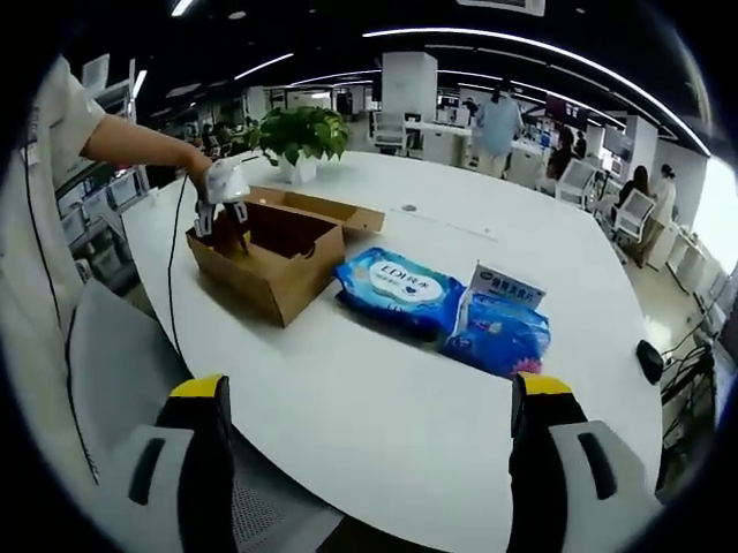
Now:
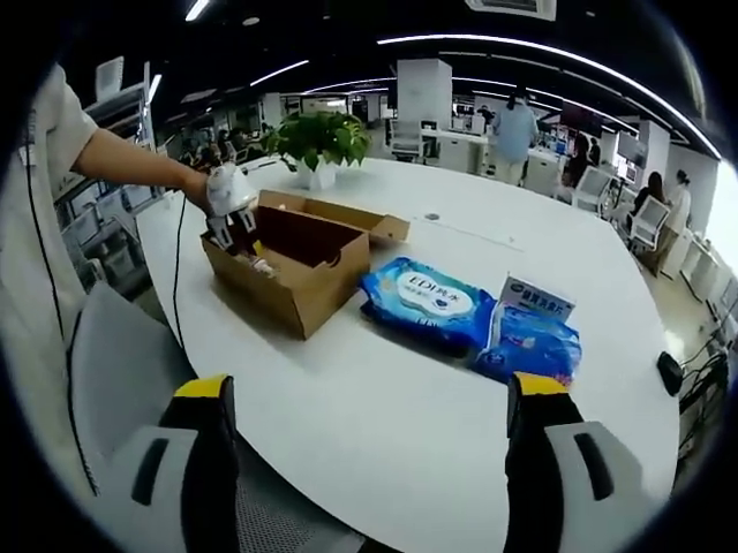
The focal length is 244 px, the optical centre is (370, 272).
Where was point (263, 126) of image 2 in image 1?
[247, 119]
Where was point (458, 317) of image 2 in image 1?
[427, 303]
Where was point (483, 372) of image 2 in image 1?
[452, 356]
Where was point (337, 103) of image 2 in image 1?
[321, 95]
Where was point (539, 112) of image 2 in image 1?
[524, 105]
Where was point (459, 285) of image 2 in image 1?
[429, 273]
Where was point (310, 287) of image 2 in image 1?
[286, 278]
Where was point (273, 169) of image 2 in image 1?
[256, 164]
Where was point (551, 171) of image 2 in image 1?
[535, 163]
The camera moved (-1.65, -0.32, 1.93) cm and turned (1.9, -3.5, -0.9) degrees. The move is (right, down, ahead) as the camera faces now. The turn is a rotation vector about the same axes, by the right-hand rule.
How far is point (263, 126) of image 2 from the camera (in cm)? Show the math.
Same point in image 1: (247, 119)
Lens distortion: too large to triangulate
Depth by eye ≈ 521.6 cm
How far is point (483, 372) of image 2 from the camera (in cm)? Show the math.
Same point in image 1: (452, 356)
Lens distortion: too large to triangulate
Depth by eye ≈ 25.3 cm
